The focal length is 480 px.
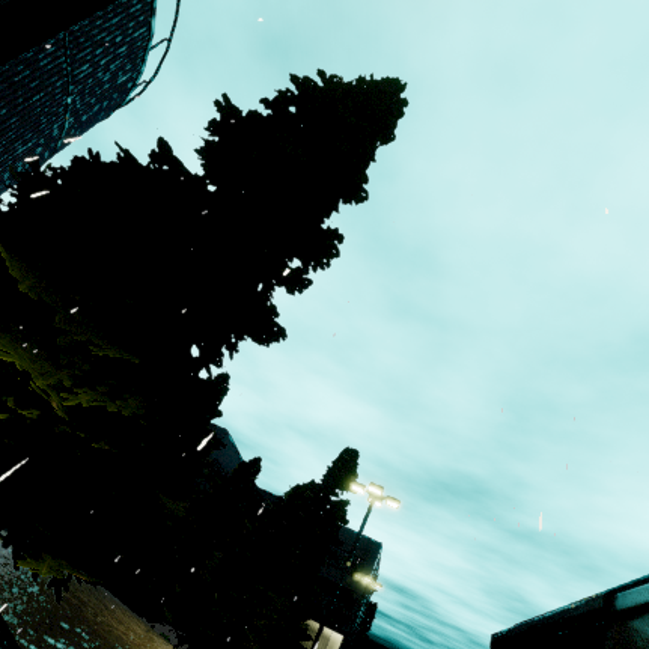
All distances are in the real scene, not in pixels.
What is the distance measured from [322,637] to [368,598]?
25.4 m

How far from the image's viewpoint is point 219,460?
4606 centimetres

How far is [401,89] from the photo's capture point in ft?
49.6

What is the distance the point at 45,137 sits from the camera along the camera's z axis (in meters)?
12.7

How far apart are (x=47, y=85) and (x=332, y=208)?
7.01 metres

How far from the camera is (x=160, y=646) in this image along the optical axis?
66.8 feet

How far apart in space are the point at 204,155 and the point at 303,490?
2537cm

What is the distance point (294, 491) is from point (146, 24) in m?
26.6

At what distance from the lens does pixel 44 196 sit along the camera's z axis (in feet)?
25.6

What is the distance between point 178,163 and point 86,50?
5.28m

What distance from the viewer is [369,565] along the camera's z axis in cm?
5164

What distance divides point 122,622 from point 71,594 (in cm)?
297

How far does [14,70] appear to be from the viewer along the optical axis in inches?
398

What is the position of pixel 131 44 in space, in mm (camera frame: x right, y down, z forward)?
(-4902, -7231, 13006)

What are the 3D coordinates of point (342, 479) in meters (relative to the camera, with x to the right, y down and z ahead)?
(1.37, 10.29, 31.64)

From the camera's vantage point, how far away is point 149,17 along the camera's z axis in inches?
510

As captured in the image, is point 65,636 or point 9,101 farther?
point 65,636

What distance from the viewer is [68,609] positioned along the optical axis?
15.4 meters

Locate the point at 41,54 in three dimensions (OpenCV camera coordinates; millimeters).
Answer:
(-5759, -5537, 10497)
